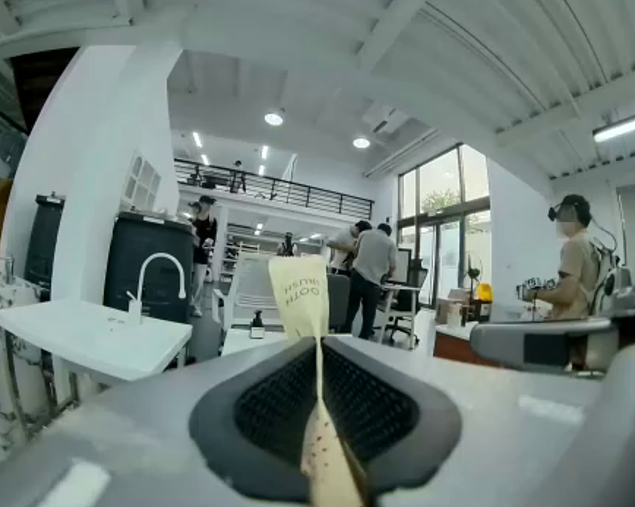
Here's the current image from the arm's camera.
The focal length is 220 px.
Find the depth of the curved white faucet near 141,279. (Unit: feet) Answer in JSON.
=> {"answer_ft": 2.6}
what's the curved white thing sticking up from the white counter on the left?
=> a faucet
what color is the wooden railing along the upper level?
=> the railing up there is black, and it looks like thin metal bars rather than wood.
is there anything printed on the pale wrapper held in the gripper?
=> yes, it has dark capital letters on it that appear upside down.
